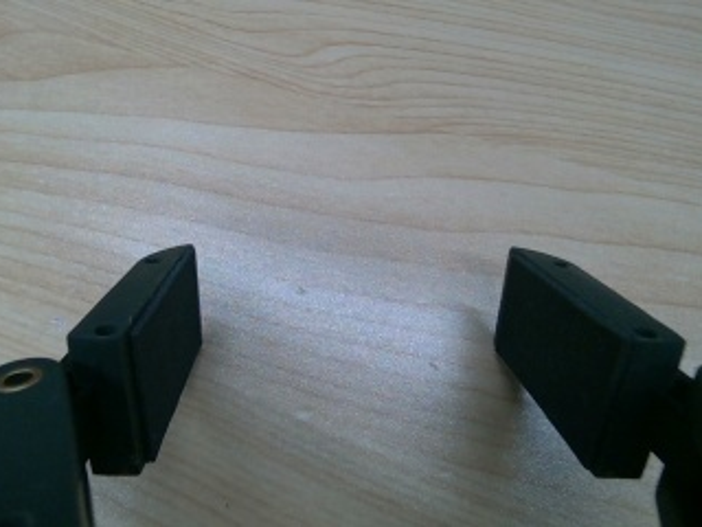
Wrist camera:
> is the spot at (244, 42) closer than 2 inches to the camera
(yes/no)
No.
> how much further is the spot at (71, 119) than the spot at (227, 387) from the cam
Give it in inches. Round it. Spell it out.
One inch.
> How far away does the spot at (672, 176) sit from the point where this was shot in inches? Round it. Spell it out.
Five inches.
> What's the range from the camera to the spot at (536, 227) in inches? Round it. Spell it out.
Five inches.
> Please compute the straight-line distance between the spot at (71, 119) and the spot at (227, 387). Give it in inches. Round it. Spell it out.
Four inches.
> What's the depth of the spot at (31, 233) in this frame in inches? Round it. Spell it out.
Four inches.
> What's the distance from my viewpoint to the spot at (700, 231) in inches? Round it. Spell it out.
Five inches.
